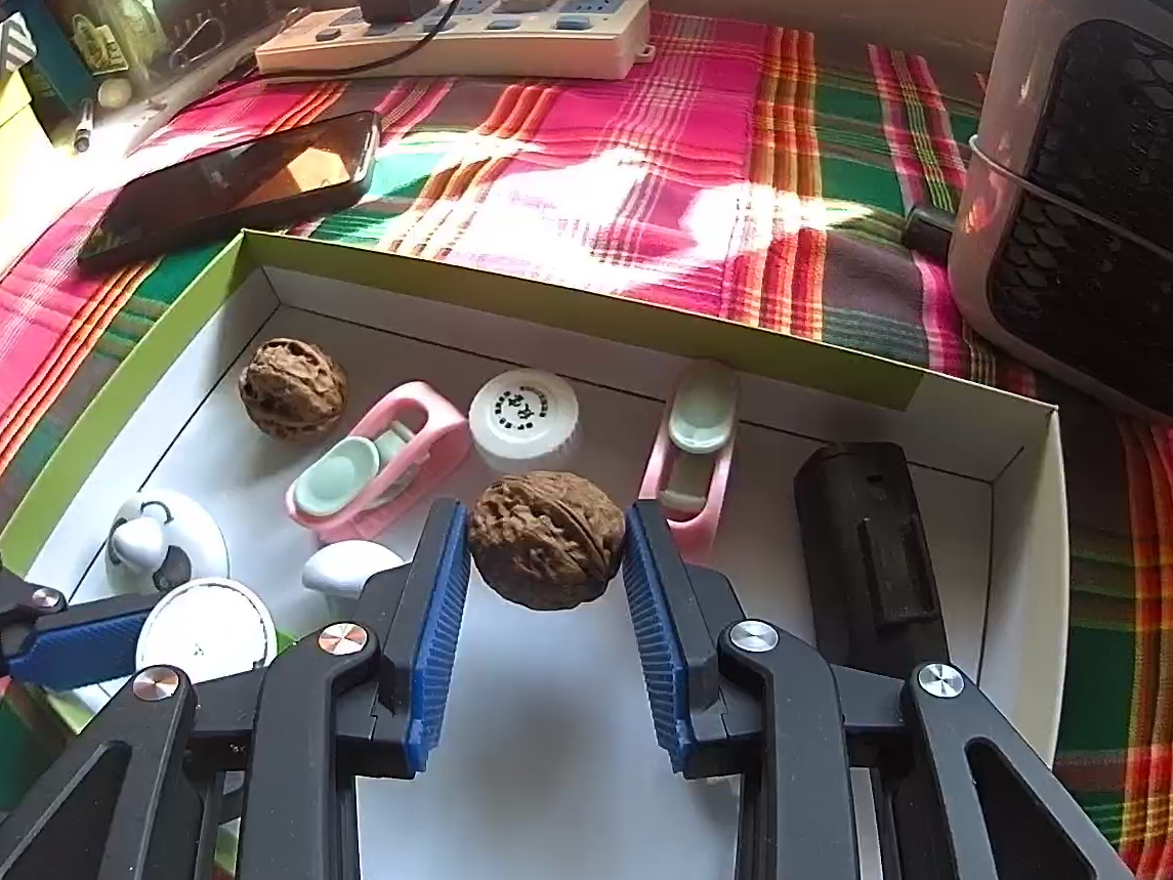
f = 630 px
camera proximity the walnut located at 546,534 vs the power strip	the walnut
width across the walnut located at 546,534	2.8 cm
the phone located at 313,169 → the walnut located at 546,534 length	21.5 cm
